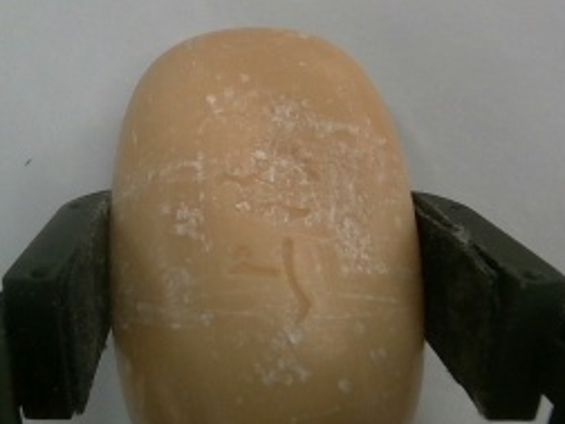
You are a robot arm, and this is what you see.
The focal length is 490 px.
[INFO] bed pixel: not found
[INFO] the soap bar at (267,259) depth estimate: 0.071 meters
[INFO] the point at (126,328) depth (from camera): 0.075 meters
